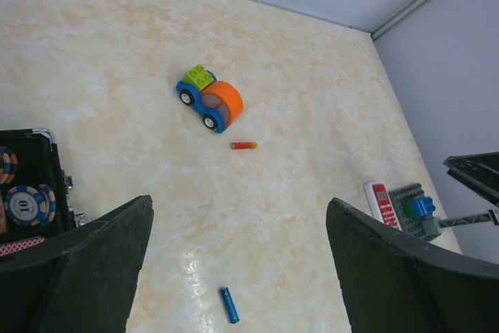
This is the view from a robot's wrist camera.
**Question:** left or right: which way must the black case at pixel x=30, y=142 shift to be centred horizontally in the frame?
**Answer:** Right.

**Question:** Tell me: right or left, which direction moves the gripper toward the blue battery at pixel x=226, y=296?
**Answer:** Left.

**Question:** Which direction, right or left, gets the orange-red battery at pixel x=236, y=145 over to the black case at pixel x=30, y=142?
**Answer:** Left.

**Question:** depth check: moving the orange-red battery at pixel x=236, y=145 to the black case at pixel x=30, y=142, does it go closer to the camera or farther from it?
**Answer:** Closer.

**Question:** If we drive the gripper forward 8 centimetres, do the fingertips go past the point where they'd be even with the blue battery at pixel x=226, y=296? Write 1 for yes and 0 for no.
**Answer:** 1

**Question:** Say whether the black case at pixel x=30, y=142 appears up or down from the blue battery at pixel x=226, y=296 in the image.
**Answer:** Up.

